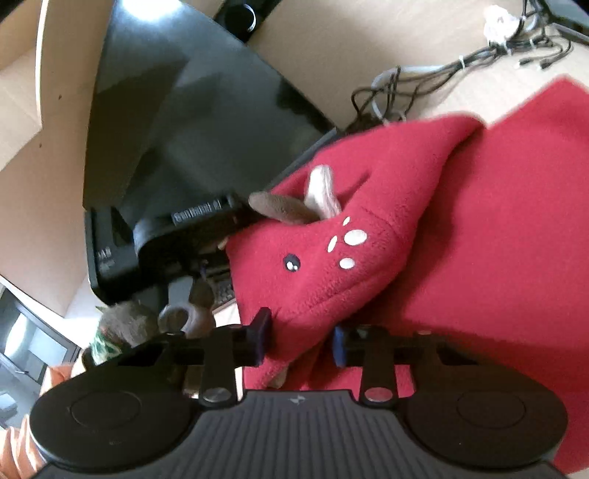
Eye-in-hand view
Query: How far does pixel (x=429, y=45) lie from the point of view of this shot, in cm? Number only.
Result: 30.8
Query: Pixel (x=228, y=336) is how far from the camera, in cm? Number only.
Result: 8.6
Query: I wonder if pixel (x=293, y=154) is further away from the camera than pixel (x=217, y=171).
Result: no
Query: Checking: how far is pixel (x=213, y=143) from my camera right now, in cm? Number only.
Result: 37.7
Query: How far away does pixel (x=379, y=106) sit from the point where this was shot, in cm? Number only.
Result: 40.1
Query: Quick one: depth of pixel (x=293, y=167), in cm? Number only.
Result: 36.9
